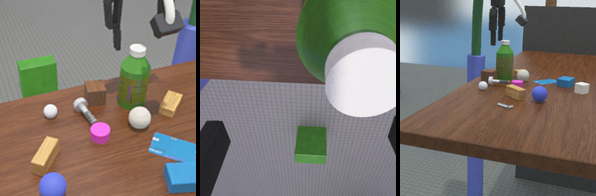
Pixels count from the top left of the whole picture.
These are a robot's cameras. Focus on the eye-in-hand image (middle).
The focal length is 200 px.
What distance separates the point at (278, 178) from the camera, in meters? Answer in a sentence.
Relative to the camera, the point at (278, 178) sits at a depth of 2.24 metres.
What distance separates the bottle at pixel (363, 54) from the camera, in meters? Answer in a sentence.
Relative to the camera, the bottle at pixel (363, 54) sits at a depth of 0.06 metres.
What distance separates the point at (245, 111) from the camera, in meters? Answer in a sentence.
Relative to the camera, the point at (245, 111) sits at a depth of 1.59 metres.
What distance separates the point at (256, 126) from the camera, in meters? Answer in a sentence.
Relative to the camera, the point at (256, 126) sits at a depth of 1.70 metres.
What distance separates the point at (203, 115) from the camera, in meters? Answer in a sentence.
Relative to the camera, the point at (203, 115) sits at a depth of 1.67 metres.
